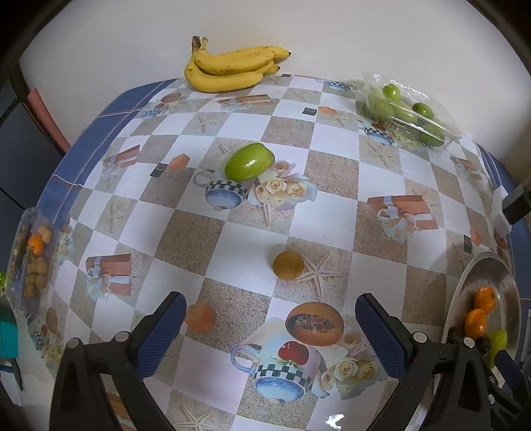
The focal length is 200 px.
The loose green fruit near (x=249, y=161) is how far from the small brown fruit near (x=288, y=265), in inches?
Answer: Approx. 4.5 inches
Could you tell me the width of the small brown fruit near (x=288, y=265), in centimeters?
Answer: Approx. 2.8 centimeters
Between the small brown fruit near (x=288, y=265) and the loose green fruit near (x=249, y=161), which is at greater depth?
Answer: The loose green fruit
